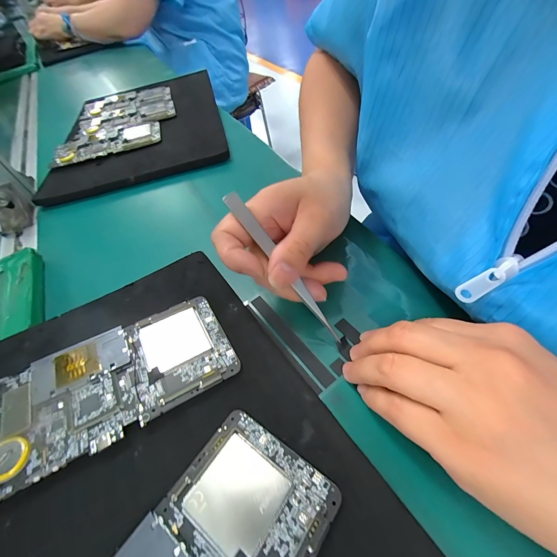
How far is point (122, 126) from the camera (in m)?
0.47
